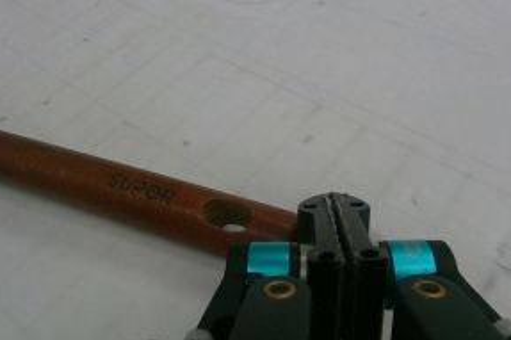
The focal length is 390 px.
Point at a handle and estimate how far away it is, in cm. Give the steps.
Location: (91, 182)
Edge pixels: (107, 217), (122, 164)
Apparent size = sqrt((122 - 107)**2 + (217 - 164)**2) = 55 px
Physical size ~ 1.7 cm
Distance = focal length * physical size / apparent size = 390 * 1.7 / 55 = 12.1 cm
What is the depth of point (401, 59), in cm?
15.8
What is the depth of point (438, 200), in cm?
12.3
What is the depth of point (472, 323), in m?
0.061
